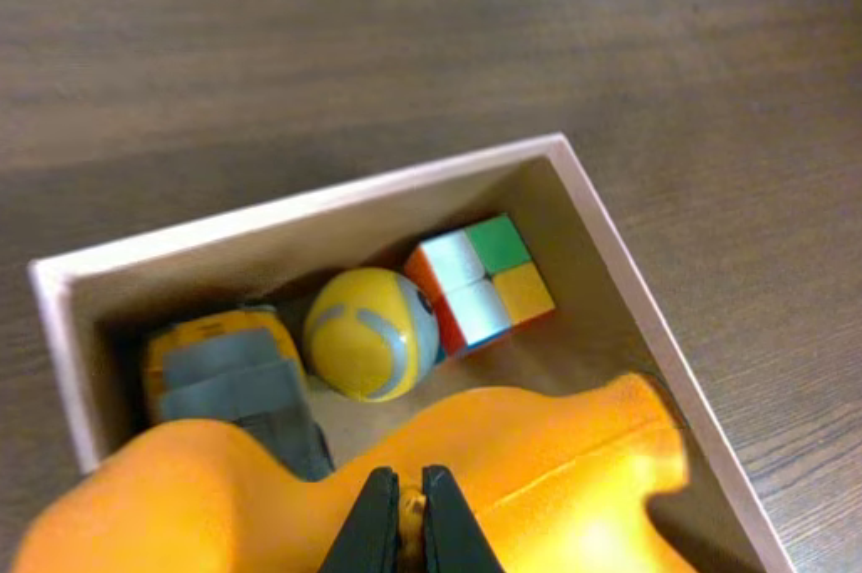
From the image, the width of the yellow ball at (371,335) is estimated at 5.3cm.
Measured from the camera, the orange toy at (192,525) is 10.5cm away.
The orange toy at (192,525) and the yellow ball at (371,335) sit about 11.7cm from each other.
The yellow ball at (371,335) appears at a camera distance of 21.5cm.
